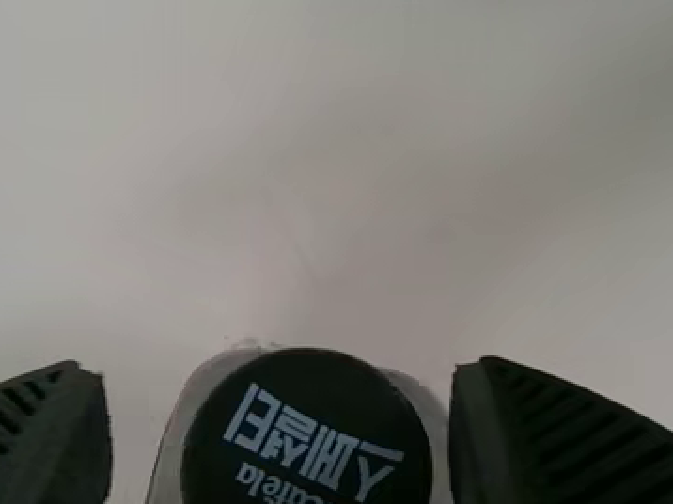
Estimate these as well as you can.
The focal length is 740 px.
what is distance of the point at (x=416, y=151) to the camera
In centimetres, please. Estimated at 32.9 cm.
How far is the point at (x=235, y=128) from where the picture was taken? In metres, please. Depth: 0.329 m.
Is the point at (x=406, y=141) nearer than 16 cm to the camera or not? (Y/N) N
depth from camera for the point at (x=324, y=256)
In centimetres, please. I'd estimate 30.6 cm.
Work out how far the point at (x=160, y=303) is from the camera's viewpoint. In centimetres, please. I'd estimate 29.3 cm.
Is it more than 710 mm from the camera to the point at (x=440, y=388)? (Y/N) N
